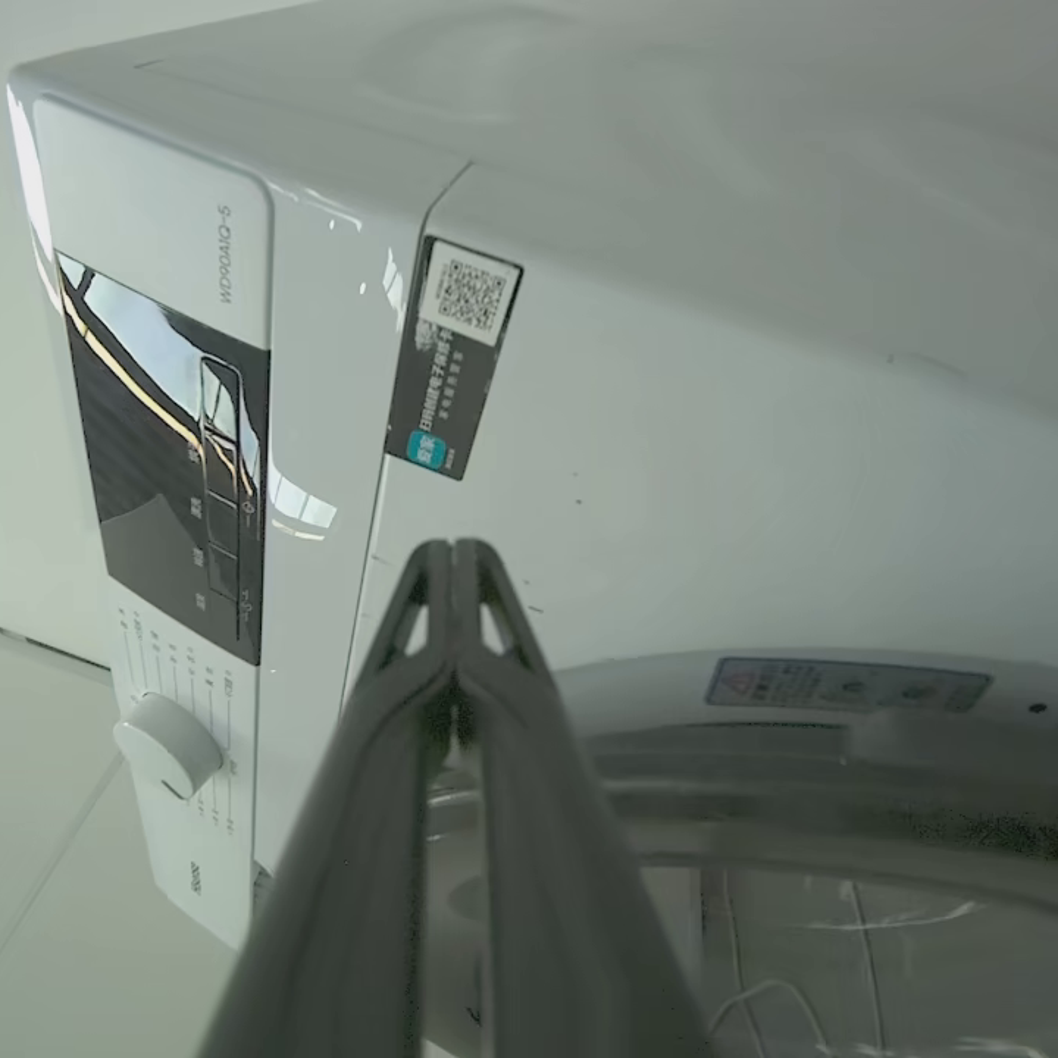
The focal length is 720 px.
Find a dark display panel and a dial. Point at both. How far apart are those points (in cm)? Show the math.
Dark display panel: pixel (163, 441), depth: about 26.3 cm
Dial: pixel (166, 742), depth: about 36.1 cm
Gap across the image: about 14.5 cm
Depth gap = 36.1 - 26.3 = 9.8 cm
Straight-line distance = sqrt(gap across the image^2 + depth gap^2) = sqrt(14.5^2 + 9.8^2) = 17.5 cm
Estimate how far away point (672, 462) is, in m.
0.198
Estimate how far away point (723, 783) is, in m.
0.210
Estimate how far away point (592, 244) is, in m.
0.193
